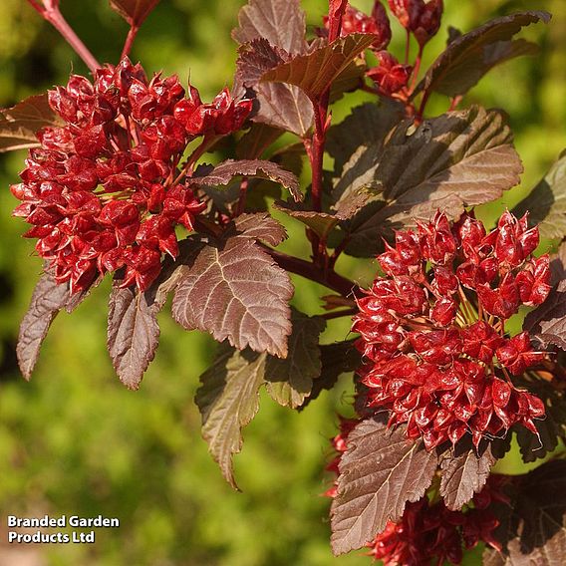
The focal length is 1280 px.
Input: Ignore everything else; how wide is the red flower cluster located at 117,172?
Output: 5.0 centimetres.
